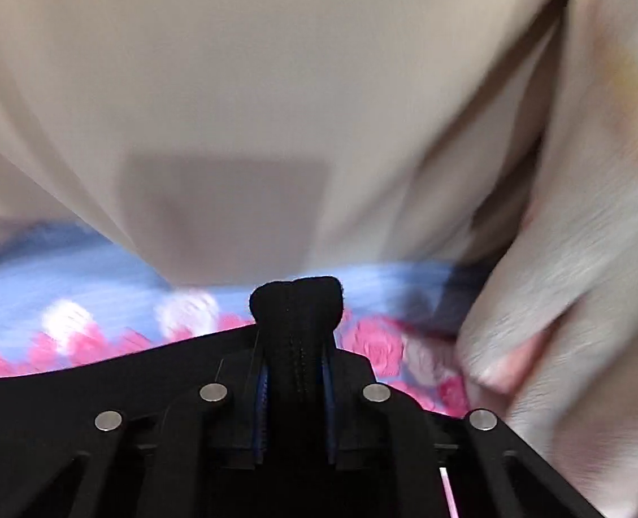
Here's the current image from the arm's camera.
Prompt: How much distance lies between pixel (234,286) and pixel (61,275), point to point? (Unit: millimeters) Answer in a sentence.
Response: The vector from pixel (234,286) to pixel (61,275) has a length of 137mm.

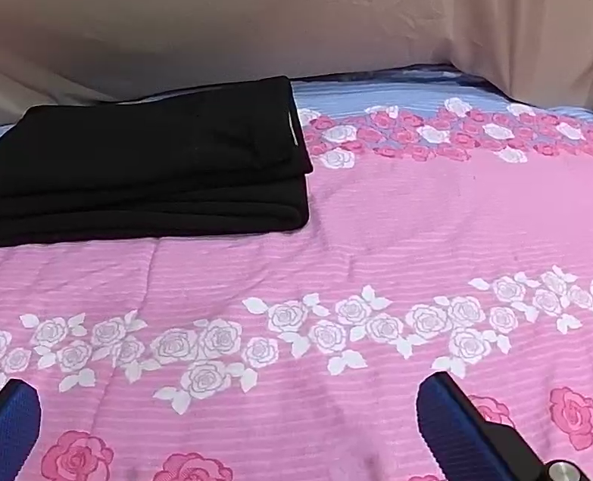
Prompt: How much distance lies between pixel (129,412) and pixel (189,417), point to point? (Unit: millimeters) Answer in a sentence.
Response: The vector from pixel (129,412) to pixel (189,417) has a length of 30mm.

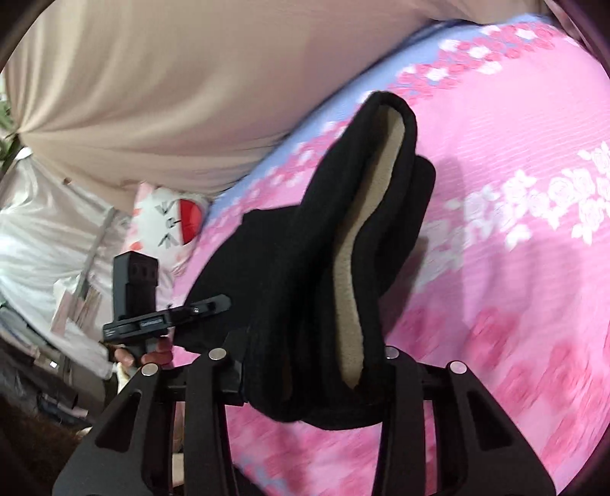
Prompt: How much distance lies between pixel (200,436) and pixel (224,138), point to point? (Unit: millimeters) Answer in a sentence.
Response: The vector from pixel (200,436) to pixel (224,138) has a length of 587mm.

